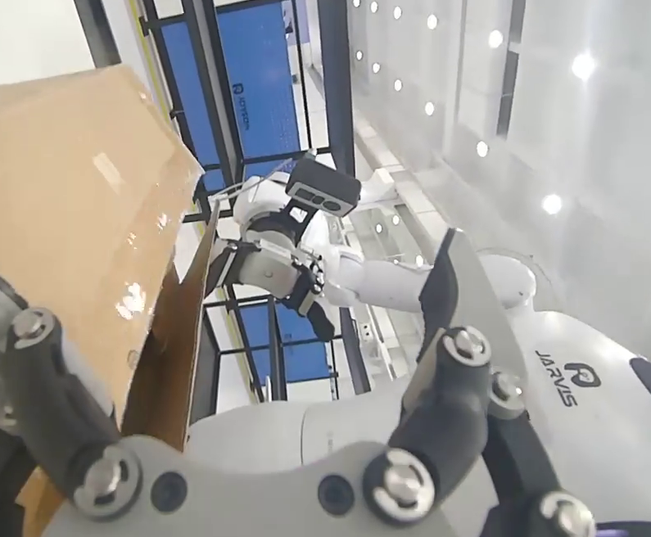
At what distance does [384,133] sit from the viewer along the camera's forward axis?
7317 millimetres

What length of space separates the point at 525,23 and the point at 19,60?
6047mm

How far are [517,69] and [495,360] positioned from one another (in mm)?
6267

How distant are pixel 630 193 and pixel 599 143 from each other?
2.077 feet

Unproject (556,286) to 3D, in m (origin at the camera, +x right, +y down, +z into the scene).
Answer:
(2.927, 0.204, 5.563)

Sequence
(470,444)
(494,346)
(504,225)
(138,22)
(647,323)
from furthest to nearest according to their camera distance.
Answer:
(504,225), (647,323), (138,22), (494,346), (470,444)

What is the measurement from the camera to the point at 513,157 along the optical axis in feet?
18.73

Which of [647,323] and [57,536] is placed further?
[647,323]

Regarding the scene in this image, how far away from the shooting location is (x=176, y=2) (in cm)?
240.1

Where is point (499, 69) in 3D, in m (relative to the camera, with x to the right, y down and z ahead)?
(2.369, -2.675, 5.390)

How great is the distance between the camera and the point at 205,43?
0.90 meters

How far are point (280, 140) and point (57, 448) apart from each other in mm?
3256

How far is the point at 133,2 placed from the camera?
2.31 m

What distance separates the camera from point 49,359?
0.07 m

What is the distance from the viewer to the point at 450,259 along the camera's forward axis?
115mm

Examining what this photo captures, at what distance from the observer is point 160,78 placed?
2.73m

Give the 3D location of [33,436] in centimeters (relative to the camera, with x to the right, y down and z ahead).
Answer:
(-4.8, 2.8, 5.9)

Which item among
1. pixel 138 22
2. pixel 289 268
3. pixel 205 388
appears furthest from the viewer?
pixel 138 22

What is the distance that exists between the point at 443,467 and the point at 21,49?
55.8 cm

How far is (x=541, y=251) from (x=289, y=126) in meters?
4.13

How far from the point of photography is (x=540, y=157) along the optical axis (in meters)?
5.38

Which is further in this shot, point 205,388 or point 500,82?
point 500,82

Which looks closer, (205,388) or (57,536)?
(57,536)
